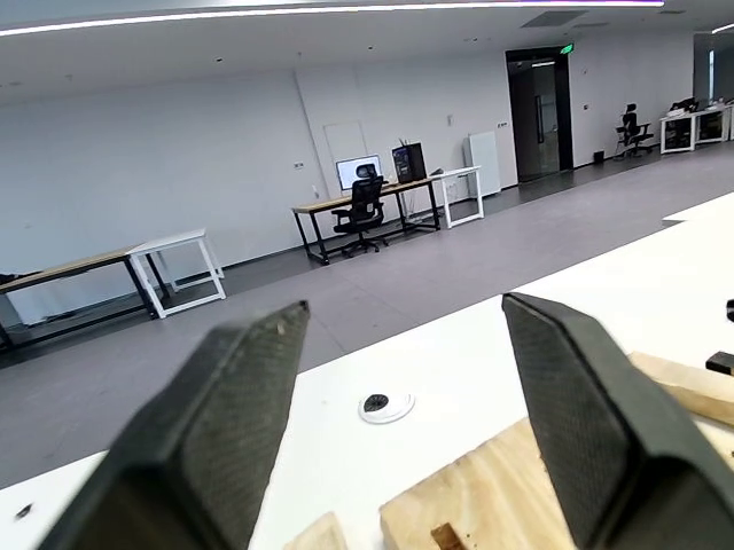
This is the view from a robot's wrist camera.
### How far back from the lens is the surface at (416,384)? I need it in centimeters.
Close to 38.5 centimeters.

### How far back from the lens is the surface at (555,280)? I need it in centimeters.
Close to 56.0 centimeters.

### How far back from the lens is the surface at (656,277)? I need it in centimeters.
Close to 49.7 centimeters.

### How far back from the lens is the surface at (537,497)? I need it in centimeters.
Close to 19.8 centimeters.

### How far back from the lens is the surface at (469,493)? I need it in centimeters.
Close to 21.0 centimeters.

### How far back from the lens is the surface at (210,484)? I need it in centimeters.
Close to 5.6 centimeters.

